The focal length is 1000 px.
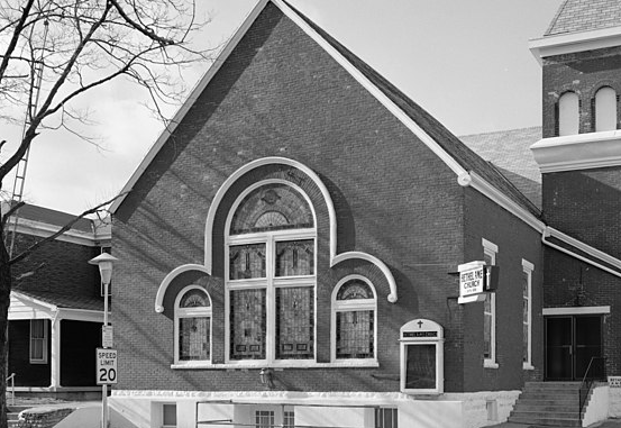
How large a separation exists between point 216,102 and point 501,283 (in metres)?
9.19

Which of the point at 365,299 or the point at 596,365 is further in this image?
the point at 596,365

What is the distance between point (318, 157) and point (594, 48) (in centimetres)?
1184

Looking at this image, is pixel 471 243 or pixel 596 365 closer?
pixel 471 243

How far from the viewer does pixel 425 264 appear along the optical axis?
2410 cm

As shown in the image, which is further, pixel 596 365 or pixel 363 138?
pixel 596 365

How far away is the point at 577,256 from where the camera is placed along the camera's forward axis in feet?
100

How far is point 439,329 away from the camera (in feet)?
77.1

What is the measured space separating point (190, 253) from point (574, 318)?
11.9 meters

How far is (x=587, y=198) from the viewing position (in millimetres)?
32065

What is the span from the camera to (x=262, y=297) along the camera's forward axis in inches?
1041

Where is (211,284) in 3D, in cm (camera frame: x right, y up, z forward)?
(-263, -189, 2704)

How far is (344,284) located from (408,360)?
2.66 m

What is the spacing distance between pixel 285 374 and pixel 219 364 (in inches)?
77.2

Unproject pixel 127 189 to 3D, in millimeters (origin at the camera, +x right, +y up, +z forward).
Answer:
(-5203, 708, 28851)

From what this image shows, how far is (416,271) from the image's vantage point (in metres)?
24.2

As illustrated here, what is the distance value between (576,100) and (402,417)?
46.1 ft

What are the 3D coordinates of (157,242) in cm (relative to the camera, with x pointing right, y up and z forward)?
(-423, -77, 2810)

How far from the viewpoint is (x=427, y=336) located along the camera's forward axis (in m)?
23.6

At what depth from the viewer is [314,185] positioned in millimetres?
25839

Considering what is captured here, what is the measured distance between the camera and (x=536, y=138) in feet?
130
